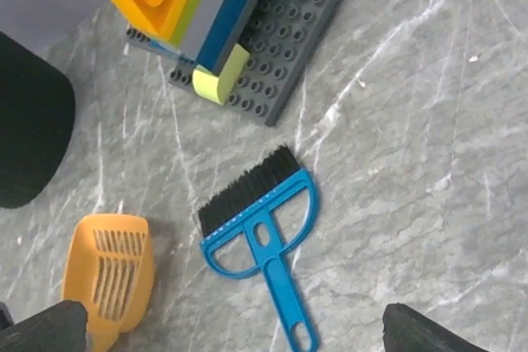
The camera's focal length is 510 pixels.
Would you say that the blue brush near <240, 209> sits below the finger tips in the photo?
No
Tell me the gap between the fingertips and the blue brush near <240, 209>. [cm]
Around 26.2 cm
